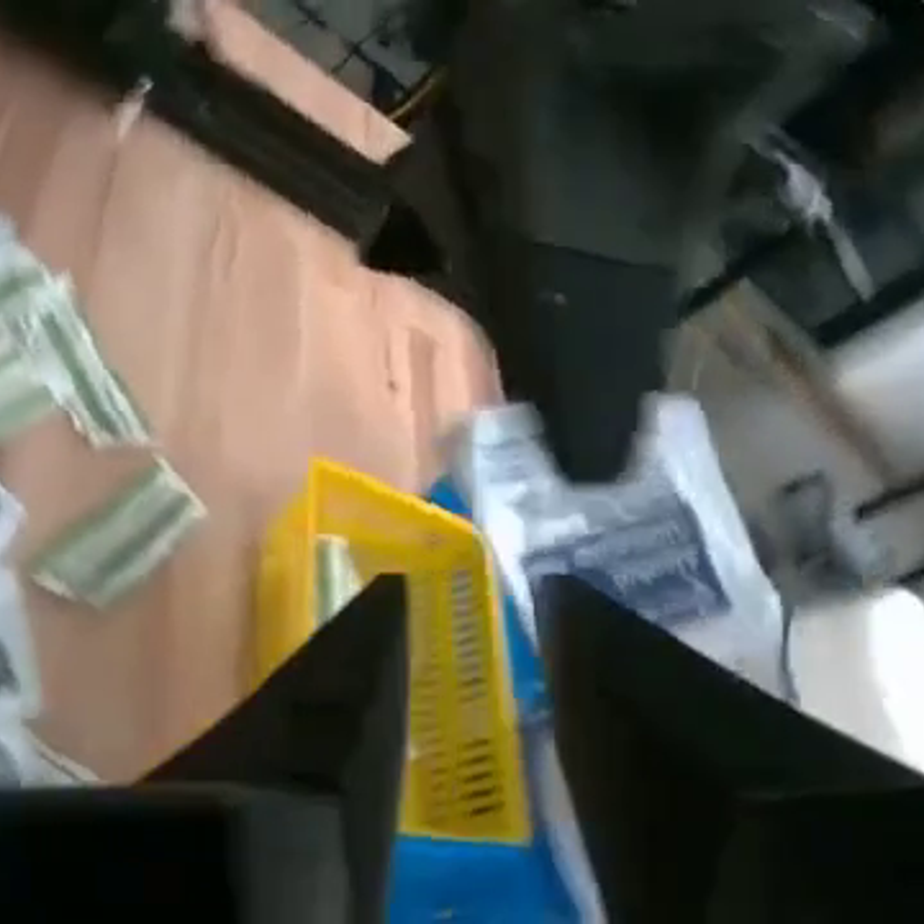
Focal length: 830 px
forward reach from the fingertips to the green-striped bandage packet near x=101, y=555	19.7 cm
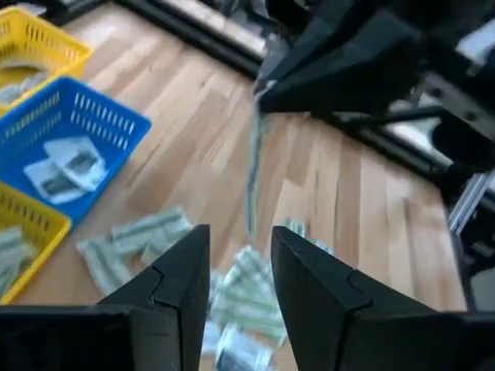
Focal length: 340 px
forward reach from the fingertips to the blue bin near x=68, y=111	30.0 cm
